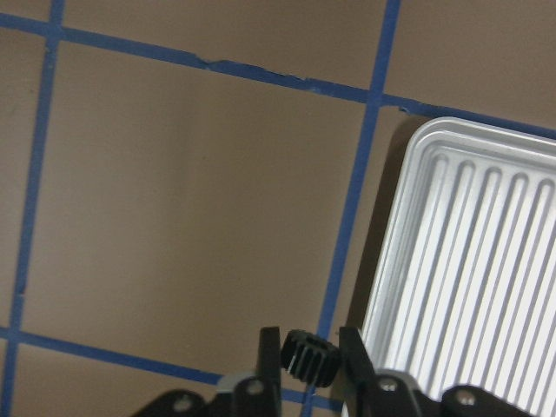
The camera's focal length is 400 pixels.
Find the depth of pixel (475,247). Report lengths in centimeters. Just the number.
30.3
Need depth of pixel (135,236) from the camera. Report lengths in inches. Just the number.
12.3
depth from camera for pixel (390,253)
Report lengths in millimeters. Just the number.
304
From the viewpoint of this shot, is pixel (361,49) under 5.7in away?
No
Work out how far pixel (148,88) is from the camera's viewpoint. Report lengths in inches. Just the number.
11.8
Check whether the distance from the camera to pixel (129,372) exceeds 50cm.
No
